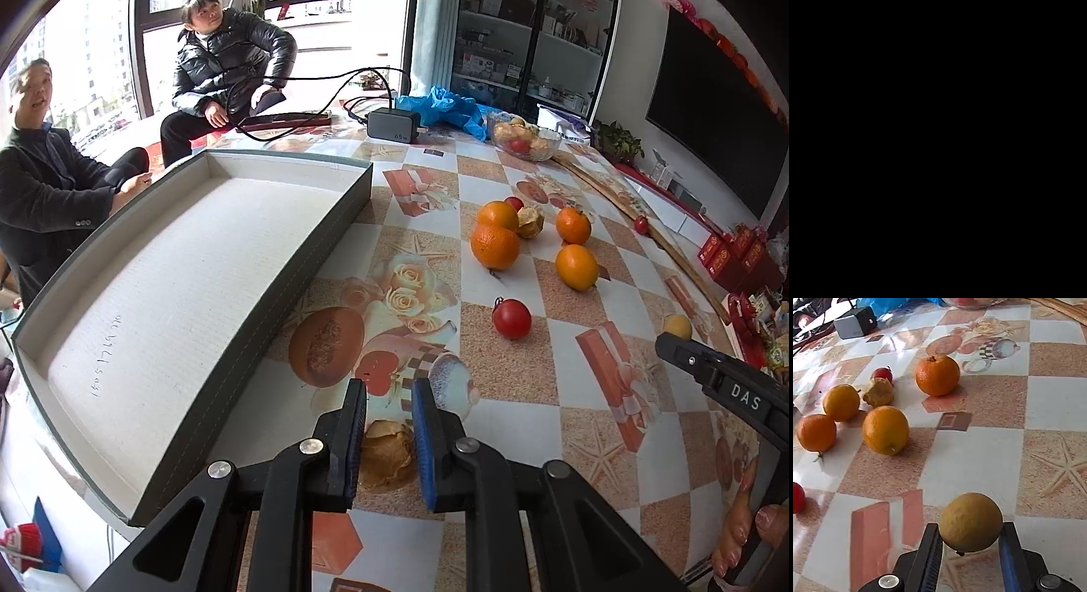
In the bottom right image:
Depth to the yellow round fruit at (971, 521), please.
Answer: Close to 0.101 metres.
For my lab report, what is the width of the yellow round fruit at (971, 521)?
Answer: Somewhere near 0.026 metres.
